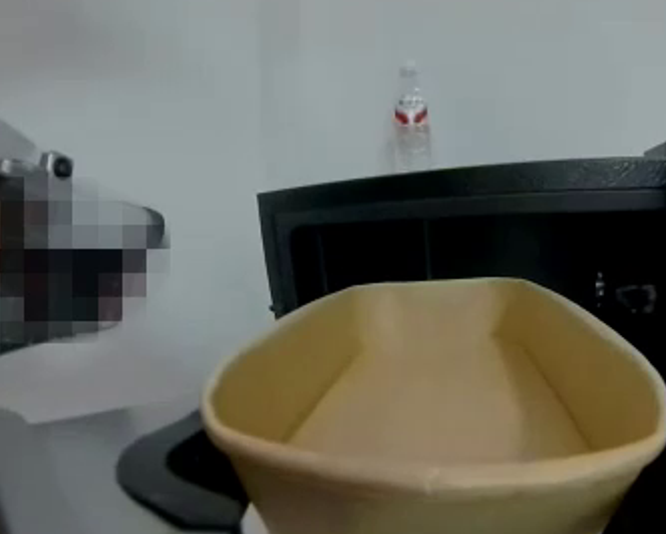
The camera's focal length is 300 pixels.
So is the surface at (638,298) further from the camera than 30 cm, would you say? no
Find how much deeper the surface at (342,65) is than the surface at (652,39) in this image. Looks like 37.1 cm.
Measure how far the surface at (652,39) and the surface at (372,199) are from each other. About 57.2 cm, straight-line.
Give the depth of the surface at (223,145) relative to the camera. Depth: 63.1 cm.
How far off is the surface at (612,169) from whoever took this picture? It's roughly 12.1 cm from the lens.
